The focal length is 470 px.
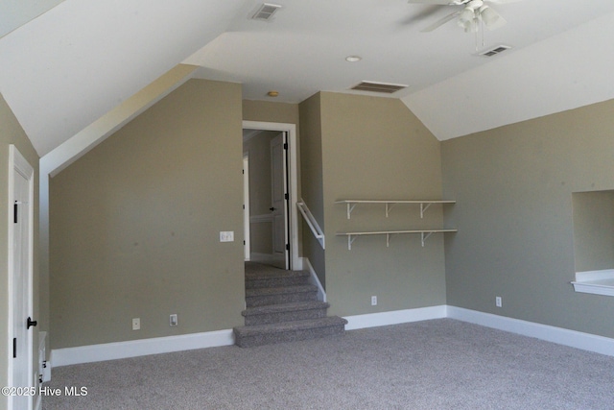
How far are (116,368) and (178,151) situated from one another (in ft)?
7.42

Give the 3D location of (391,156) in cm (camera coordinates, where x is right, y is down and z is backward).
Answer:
(114, -65, -626)

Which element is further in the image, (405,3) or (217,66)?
(217,66)

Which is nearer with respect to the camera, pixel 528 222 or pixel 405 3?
pixel 405 3

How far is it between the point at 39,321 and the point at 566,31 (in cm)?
503

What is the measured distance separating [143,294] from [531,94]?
4586 mm

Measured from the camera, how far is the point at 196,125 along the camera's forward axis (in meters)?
5.17

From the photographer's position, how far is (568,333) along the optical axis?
4.84 metres

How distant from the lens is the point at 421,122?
646 centimetres

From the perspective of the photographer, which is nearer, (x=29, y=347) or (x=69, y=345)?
(x=29, y=347)

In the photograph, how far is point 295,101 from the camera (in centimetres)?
632

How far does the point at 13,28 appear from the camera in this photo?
1400mm

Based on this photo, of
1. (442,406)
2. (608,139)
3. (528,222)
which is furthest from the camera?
(528,222)

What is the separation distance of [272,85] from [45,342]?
3.51m

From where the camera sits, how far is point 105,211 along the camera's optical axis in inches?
187

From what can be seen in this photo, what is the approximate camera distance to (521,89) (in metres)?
4.99

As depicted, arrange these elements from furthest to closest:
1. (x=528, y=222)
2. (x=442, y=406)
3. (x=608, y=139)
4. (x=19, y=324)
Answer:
(x=528, y=222), (x=608, y=139), (x=442, y=406), (x=19, y=324)

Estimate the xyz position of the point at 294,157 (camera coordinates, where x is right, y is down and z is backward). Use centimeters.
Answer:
(-18, -64, -641)

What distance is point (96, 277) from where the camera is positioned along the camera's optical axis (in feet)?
15.4

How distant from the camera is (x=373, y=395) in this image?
140 inches

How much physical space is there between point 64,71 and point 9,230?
73 cm

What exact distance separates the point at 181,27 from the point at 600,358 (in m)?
4.59

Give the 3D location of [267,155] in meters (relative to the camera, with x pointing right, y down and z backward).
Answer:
(-0.67, -0.84, -7.85)
